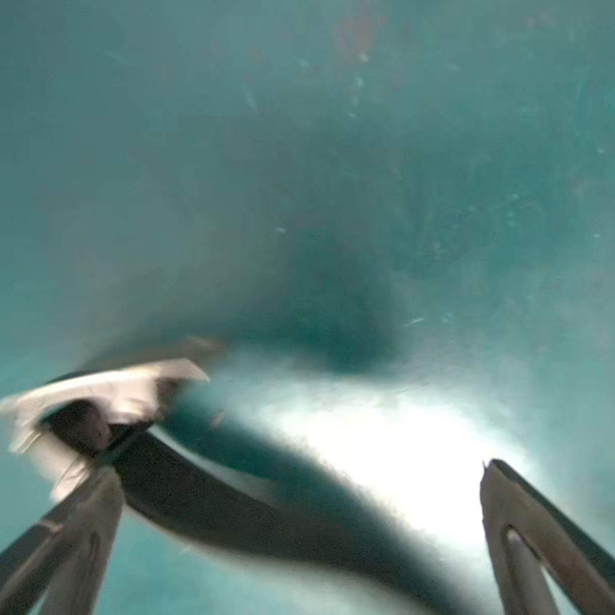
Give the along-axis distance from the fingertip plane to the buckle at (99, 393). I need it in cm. ~4.8 cm
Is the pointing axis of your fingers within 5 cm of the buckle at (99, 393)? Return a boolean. false
